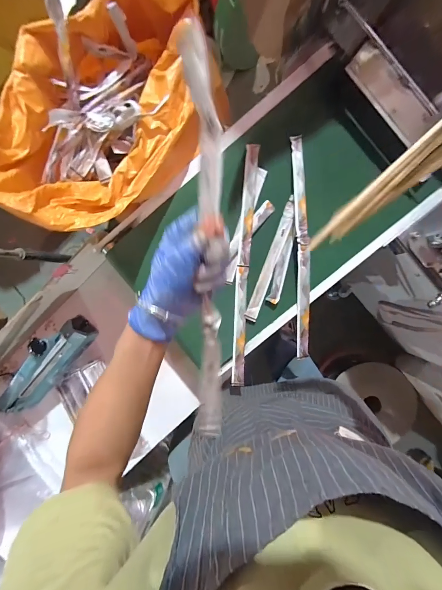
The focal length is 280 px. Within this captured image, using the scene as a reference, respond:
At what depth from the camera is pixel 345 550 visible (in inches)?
7.47

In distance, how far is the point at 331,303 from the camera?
1.272 meters

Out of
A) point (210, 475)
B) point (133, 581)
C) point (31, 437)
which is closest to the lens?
point (133, 581)

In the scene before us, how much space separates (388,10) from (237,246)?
564mm

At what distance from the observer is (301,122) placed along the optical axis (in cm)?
64.1

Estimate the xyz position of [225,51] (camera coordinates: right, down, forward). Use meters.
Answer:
(0.017, -0.990, 1.132)

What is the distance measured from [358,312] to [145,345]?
1.123 m

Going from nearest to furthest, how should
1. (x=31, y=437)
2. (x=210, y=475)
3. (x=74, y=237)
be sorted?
(x=210, y=475) → (x=31, y=437) → (x=74, y=237)

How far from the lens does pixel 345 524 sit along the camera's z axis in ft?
0.669

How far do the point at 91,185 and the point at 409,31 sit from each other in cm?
73.0

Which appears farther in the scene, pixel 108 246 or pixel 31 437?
pixel 31 437

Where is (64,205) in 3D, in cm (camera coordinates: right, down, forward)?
(-27.9, -15.9, 49.8)

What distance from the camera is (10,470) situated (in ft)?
2.556

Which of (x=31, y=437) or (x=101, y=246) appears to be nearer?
(x=101, y=246)

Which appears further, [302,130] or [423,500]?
[302,130]

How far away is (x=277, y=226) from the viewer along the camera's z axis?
0.638m

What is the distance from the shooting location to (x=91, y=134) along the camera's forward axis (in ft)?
1.838

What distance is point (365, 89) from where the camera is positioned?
0.569 meters

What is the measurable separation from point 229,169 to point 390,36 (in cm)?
43.9

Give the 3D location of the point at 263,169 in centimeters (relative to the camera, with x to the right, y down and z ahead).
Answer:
(9.8, -28.5, 63.6)

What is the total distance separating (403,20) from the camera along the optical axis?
1.860 feet

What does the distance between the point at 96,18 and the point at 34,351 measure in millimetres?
702

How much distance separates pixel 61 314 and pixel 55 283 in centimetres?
13.5
